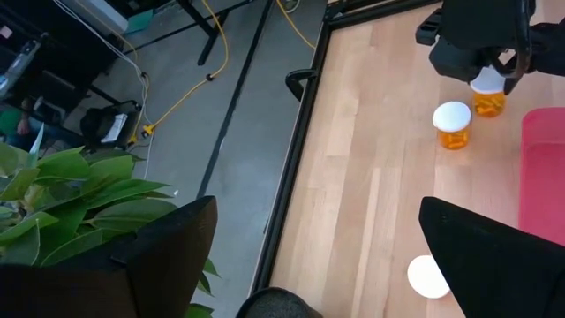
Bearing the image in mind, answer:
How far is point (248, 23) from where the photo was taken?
2.78 meters

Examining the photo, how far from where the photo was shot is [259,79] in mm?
2253

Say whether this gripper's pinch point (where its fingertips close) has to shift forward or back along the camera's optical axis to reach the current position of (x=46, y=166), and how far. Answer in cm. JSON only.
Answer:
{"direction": "forward", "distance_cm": 4.2}

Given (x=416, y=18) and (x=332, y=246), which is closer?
(x=332, y=246)

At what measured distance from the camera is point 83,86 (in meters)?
3.30

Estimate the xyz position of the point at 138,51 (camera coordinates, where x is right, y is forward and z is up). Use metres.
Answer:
(-2.046, 3.951, 1.534)

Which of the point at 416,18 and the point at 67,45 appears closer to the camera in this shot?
the point at 416,18

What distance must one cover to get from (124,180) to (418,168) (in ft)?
1.34

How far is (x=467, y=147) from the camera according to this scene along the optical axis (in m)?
0.42

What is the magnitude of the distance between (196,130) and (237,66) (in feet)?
2.20

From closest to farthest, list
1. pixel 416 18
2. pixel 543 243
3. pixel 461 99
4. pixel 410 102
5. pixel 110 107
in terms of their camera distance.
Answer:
pixel 543 243, pixel 461 99, pixel 410 102, pixel 416 18, pixel 110 107

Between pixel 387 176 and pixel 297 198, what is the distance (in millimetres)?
164

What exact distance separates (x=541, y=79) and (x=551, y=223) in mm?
217

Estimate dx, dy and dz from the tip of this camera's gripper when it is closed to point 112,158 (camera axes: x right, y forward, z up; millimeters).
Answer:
(-116, 64, 21)

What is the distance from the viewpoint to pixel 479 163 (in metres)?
0.40

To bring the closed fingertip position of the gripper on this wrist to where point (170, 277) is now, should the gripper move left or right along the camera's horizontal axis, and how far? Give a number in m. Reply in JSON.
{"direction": "left", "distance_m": 0.041}

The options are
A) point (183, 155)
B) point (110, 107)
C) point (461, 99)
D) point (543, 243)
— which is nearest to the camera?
point (543, 243)

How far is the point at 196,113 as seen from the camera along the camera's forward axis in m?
2.49

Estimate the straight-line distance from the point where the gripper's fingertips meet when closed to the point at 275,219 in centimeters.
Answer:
41.5

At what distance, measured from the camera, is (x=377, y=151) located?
0.49 metres

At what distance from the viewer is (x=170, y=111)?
271.9cm

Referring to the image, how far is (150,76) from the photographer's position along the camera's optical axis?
3.34 m

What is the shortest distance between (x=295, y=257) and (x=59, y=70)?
382.8 centimetres

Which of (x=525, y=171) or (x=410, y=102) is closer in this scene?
(x=525, y=171)

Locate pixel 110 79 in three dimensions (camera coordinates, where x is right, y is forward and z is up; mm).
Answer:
(-2407, 3916, 1143)

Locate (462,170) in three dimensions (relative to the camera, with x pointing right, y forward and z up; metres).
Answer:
(0.256, 0.410, -0.013)
